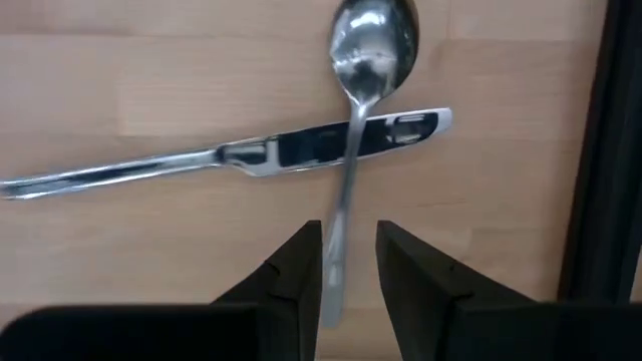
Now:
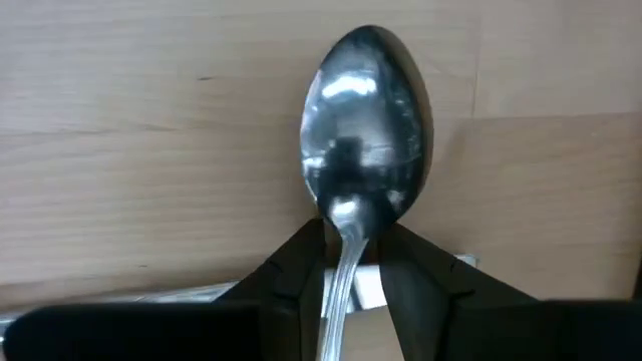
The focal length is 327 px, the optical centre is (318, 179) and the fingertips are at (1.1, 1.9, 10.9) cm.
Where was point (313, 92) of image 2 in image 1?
[343, 22]
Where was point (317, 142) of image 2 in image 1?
[343, 54]
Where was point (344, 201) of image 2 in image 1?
[361, 93]
